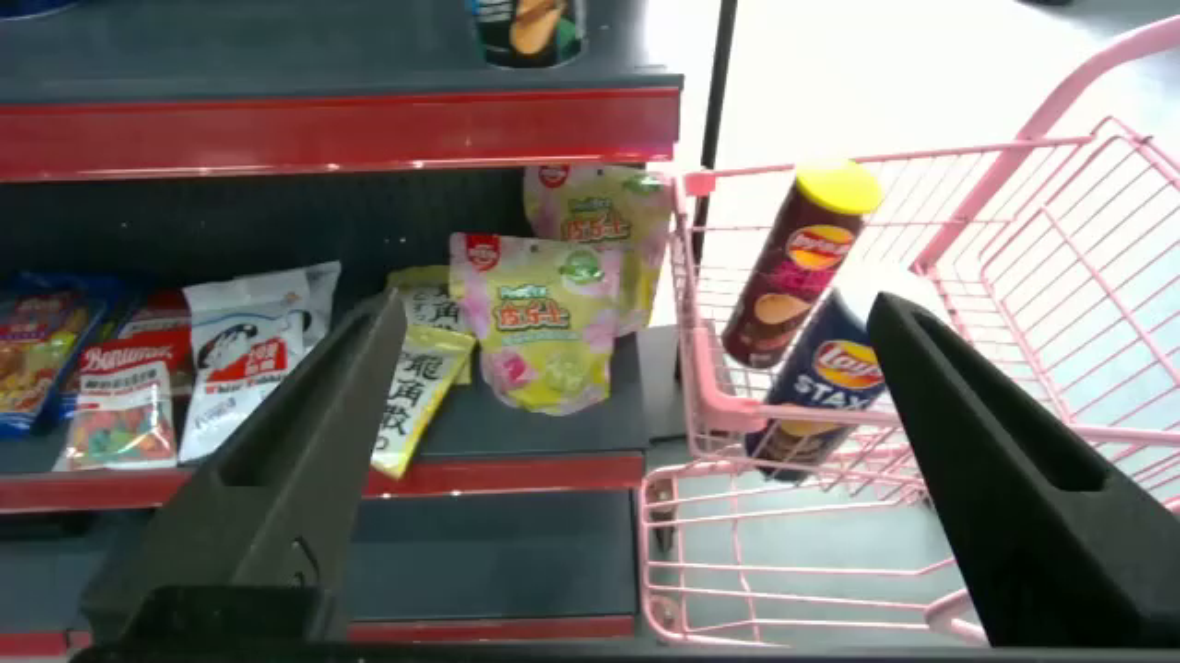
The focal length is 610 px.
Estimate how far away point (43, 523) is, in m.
1.004
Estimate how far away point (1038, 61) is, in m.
2.429
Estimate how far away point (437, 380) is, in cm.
68.5
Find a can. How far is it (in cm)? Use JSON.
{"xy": [530, 30], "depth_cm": 32.0}
